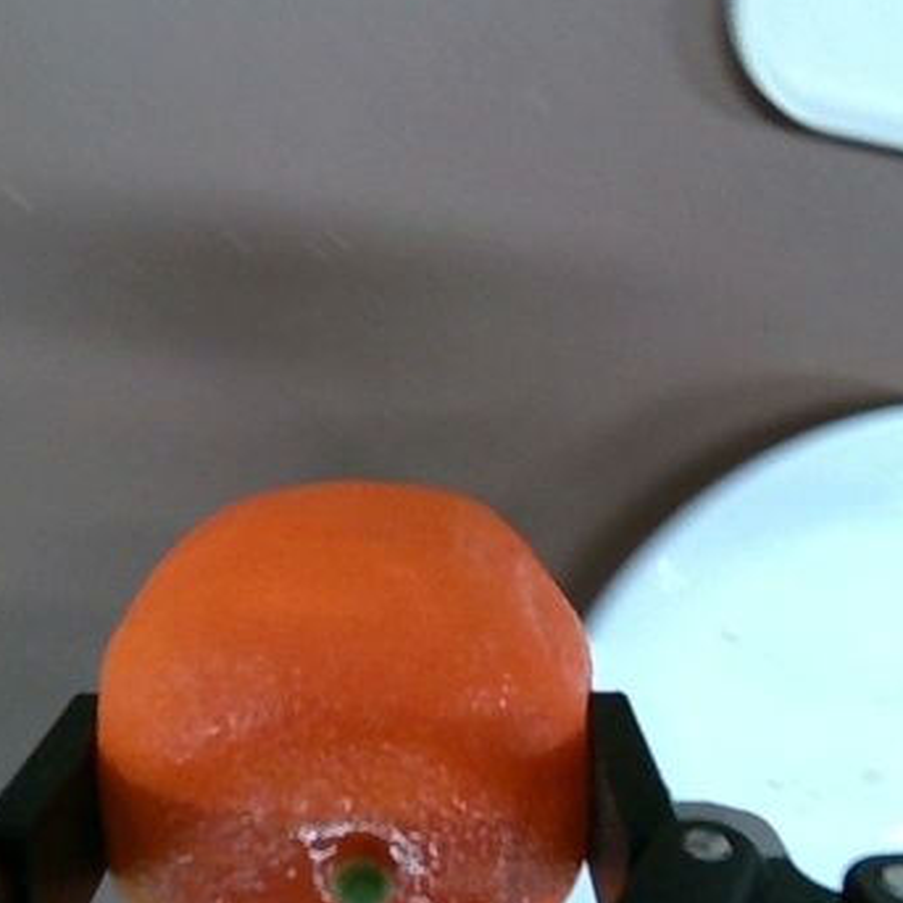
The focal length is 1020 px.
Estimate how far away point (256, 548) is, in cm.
14.6
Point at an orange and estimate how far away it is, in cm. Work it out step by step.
Location: (343, 733)
Edges: (98, 725), (583, 725)
Size in the image = 583 - 98 = 485 px
Physical size: about 6.6 cm
Depth = focal length * physical size / size in the image = 1020 * 6.6 / 485 = 13.9 cm
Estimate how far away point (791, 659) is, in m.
0.330
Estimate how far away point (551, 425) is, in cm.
29.6
